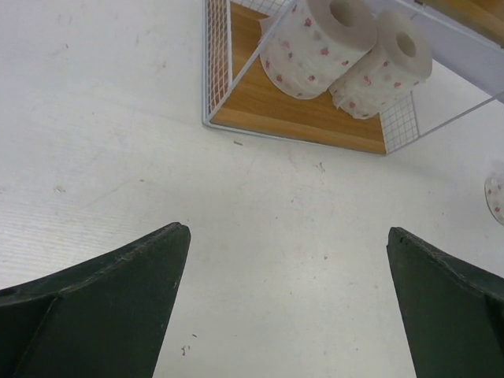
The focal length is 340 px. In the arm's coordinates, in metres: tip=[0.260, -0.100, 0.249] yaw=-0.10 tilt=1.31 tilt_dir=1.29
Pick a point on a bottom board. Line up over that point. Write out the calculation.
Bottom board: at (298, 117)
Going straight down, the gripper lands at: (164, 282)
Offset right in the picture ≈ 0.139 m
Offset up in the picture ≈ 0.228 m
Picture right, in the arm's axes = (cos(yaw), sin(yaw)) = (cos(-0.10), sin(-0.10)) = (0.995, -0.100)
Picture up, in the arm's axes = (-sin(yaw), cos(yaw)) = (0.100, 0.995)
Move = offset right × picture right + offset up × picture up = 0.139 × (0.995, -0.100) + 0.228 × (0.100, 0.995) = (0.161, 0.213) m
Target = tip + move = (0.260, -0.100) + (0.161, 0.213) = (0.421, 0.113) m
Distance to move = √(0.161² + 0.213²) = 0.267 m
Lined up before moving (within 0.02 m)? 0.267 ≥ 0.02, so no
